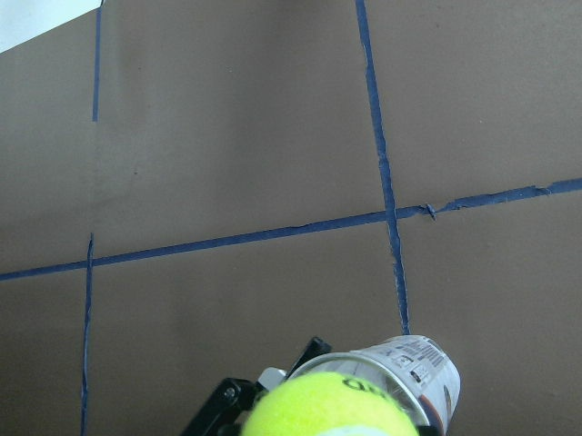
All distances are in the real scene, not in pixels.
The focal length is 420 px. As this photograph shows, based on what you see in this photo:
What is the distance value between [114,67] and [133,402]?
459 millimetres

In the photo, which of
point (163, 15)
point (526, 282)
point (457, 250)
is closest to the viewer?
point (526, 282)

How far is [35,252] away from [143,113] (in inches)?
10.14

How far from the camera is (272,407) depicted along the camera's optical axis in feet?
0.47

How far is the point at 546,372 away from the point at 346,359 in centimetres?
22.5

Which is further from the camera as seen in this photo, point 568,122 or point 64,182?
point 64,182

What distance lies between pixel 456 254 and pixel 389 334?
0.10 m

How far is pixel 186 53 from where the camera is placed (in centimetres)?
56.0

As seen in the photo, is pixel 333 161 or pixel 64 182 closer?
pixel 333 161

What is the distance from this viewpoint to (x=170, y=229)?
0.52m

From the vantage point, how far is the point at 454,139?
0.40 m

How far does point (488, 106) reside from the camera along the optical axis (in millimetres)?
395

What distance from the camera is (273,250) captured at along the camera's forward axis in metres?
0.46

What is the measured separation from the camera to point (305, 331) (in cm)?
42.6

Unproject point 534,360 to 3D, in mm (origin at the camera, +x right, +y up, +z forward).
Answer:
(198, -118, 344)

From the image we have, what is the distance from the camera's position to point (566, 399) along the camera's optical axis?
33.0cm

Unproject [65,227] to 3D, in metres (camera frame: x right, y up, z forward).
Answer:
(-0.318, -0.015, 0.591)

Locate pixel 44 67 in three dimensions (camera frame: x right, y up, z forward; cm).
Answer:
(-40.3, 24.3, 68.2)

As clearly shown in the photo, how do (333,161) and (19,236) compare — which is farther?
(19,236)

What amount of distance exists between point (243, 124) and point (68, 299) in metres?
0.33

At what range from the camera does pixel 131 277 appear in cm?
52.8

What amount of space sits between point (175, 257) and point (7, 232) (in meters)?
0.32

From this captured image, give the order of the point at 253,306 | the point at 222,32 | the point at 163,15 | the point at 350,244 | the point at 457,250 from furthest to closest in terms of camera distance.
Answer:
the point at 163,15 → the point at 222,32 → the point at 253,306 → the point at 350,244 → the point at 457,250
